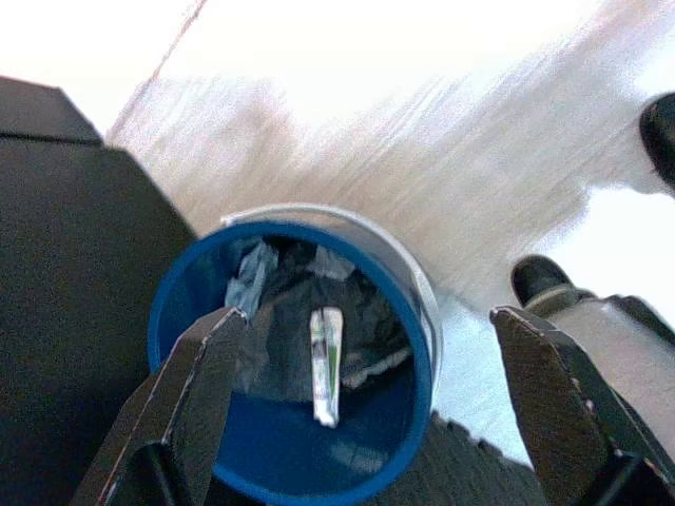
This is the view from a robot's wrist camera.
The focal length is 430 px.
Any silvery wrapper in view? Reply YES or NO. YES.
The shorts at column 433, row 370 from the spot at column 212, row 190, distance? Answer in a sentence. No shorts in view, so I can't say.
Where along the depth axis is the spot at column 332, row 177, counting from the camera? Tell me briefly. Maybe 65.6 centimeters.
